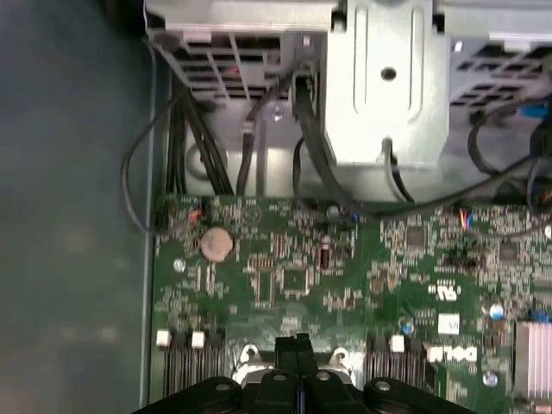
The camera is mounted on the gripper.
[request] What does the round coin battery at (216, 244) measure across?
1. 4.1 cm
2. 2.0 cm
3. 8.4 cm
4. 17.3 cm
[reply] 2
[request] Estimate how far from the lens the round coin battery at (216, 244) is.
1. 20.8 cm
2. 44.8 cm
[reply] 1
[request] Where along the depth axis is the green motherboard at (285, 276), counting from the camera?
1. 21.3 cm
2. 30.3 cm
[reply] 1
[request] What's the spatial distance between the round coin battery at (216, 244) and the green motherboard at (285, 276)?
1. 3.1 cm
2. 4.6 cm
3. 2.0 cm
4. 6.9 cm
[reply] 2
